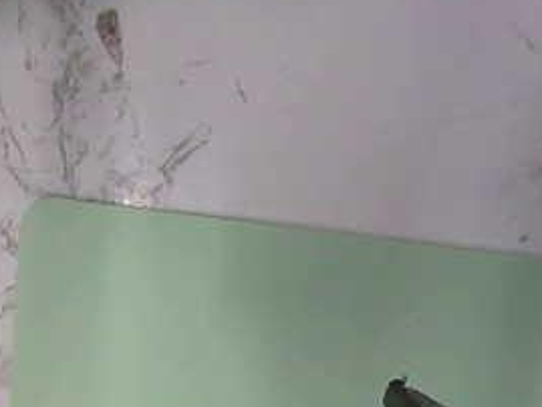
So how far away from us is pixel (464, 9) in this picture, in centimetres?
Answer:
20.6
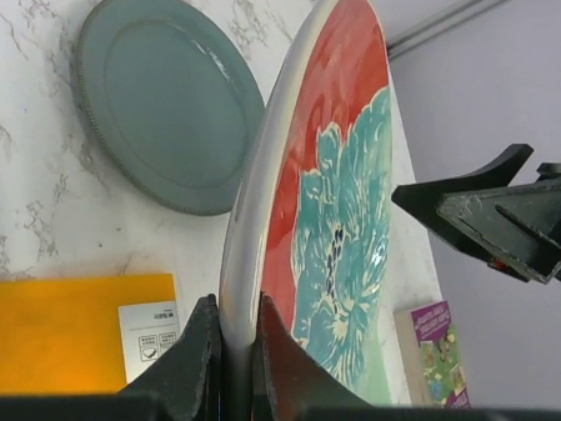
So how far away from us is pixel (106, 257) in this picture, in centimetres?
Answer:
38.2
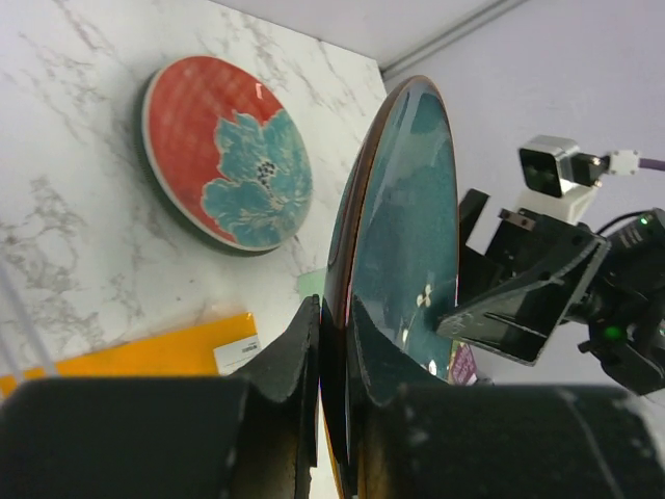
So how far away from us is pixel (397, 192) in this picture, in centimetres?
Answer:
22.0
